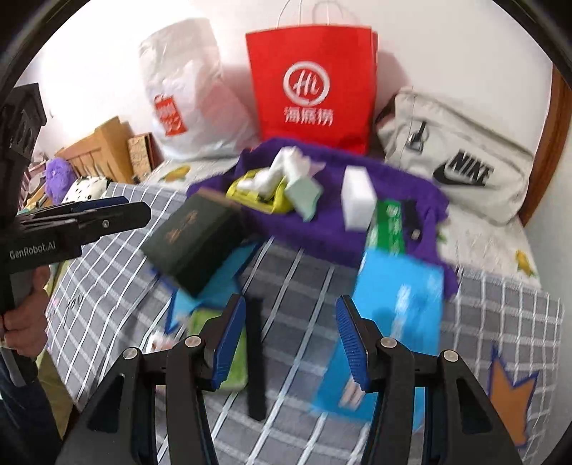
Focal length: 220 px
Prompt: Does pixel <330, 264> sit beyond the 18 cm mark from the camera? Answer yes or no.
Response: yes

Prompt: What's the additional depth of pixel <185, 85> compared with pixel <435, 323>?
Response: 15.2 cm

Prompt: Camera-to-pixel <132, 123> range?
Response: 64.6 cm

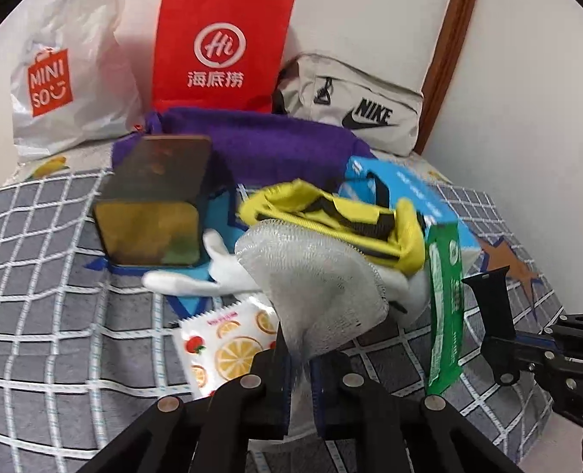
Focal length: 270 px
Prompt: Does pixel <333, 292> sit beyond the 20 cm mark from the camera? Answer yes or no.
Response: no

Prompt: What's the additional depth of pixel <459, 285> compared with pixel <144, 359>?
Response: 3.8 cm

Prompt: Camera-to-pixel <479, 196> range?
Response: 45.7 cm

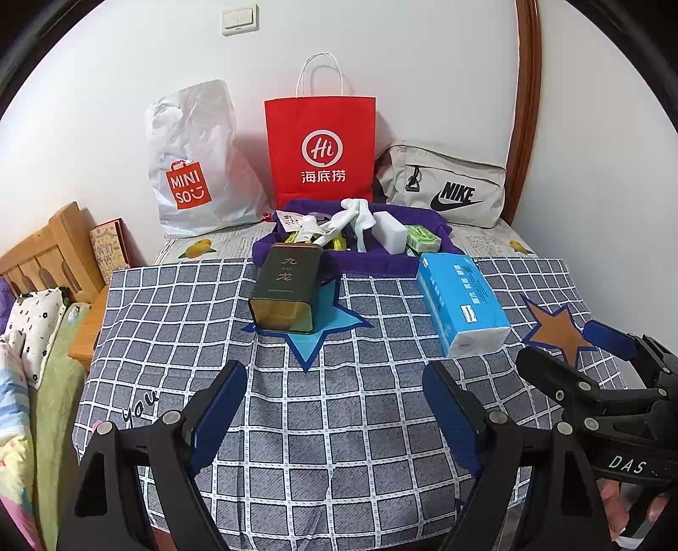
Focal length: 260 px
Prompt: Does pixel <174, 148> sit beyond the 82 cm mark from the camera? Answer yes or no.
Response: no

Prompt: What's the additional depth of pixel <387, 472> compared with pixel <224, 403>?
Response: 12.1 cm

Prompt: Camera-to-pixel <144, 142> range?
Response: 48.9 cm

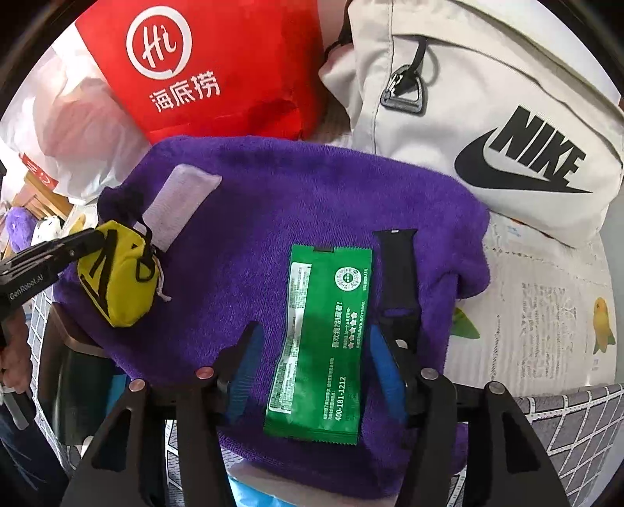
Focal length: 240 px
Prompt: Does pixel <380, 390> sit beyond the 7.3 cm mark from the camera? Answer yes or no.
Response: yes

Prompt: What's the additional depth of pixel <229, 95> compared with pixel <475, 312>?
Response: 2.6 cm

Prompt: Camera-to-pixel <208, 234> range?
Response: 18.4 cm

